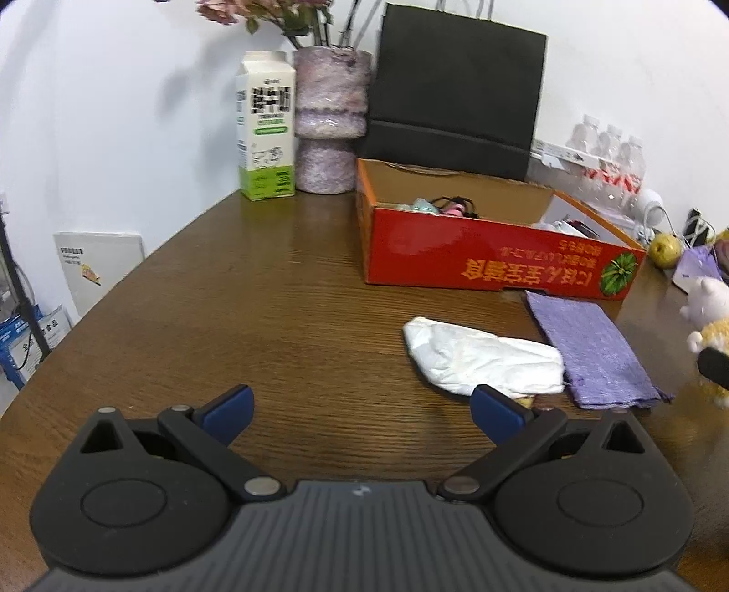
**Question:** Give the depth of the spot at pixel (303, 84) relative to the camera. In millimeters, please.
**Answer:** 420 millimeters

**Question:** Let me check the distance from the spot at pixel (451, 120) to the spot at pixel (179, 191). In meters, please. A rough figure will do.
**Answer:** 0.58 meters

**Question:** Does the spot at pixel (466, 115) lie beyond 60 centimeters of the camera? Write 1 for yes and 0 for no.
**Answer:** 0

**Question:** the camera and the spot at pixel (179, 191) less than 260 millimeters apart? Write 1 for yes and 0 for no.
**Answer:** 0

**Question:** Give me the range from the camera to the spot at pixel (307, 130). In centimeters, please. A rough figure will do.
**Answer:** 45 centimeters

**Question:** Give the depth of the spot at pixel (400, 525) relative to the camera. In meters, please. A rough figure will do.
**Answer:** 0.05 meters

